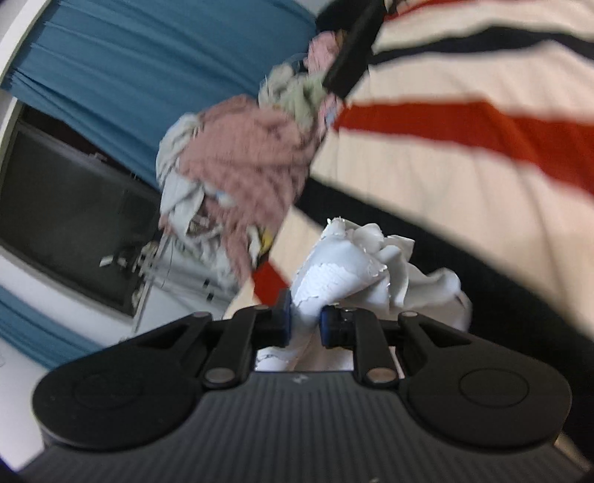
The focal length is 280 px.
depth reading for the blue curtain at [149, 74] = 1198 millimetres.
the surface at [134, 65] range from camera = 1145 millimetres.
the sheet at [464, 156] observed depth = 305 millimetres.
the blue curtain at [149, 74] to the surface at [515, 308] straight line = 1748 millimetres.
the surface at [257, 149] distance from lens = 1002 millimetres.
